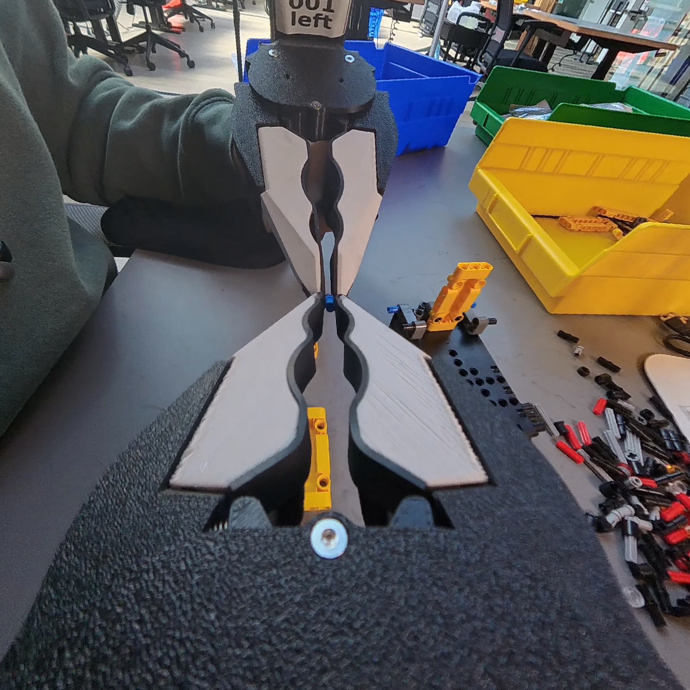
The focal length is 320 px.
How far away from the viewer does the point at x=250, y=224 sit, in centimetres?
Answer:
29.7
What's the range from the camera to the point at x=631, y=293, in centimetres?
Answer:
29.1
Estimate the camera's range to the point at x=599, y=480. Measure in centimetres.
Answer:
21.3
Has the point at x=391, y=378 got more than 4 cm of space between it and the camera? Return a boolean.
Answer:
true
